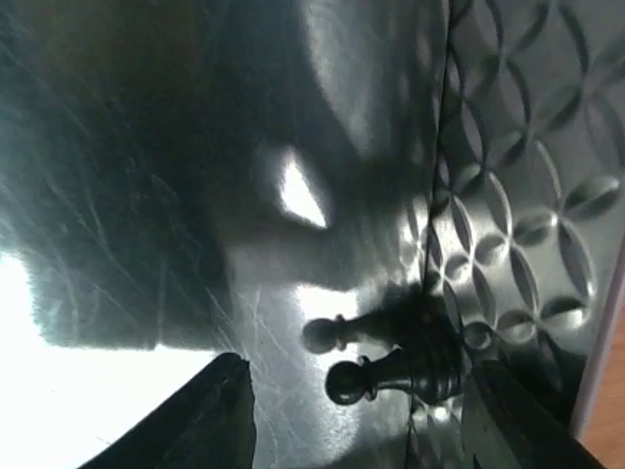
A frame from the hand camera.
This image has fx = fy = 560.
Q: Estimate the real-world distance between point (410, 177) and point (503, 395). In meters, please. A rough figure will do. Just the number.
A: 0.04
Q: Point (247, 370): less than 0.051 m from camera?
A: No.
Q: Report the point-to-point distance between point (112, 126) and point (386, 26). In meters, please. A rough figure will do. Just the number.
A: 0.05
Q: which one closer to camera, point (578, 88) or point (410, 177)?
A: point (578, 88)
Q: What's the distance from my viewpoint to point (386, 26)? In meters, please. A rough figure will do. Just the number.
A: 0.09
